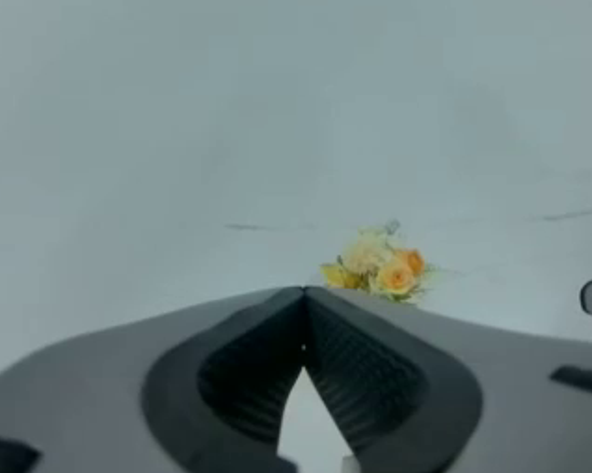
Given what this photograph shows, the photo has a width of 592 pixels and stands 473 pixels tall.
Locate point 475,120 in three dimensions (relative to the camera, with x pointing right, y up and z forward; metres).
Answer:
(0.407, 0.238, 0.524)

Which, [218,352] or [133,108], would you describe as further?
[133,108]

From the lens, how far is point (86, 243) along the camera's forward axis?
465 mm

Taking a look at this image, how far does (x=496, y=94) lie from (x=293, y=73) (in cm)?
49.7

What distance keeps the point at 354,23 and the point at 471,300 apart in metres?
0.646

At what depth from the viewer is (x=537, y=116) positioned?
53.7 centimetres

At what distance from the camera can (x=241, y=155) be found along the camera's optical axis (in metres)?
0.488

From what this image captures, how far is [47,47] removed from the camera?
1.403 feet

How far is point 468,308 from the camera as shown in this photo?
52.4cm

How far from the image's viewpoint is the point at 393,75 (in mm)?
507

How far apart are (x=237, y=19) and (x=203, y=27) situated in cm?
7.6

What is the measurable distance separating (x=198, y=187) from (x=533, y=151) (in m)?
0.758

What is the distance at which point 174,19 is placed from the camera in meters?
0.461

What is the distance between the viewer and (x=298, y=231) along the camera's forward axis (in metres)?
0.500

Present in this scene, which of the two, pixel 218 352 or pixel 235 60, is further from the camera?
pixel 235 60

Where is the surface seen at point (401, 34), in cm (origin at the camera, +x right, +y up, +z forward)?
(24.9, 44.9, 50.5)

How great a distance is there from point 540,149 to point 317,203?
580 millimetres

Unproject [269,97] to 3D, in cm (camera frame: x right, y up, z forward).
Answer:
(-5.3, 26.3, 48.9)

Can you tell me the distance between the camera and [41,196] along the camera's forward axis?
0.448m

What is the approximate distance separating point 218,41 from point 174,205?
350mm
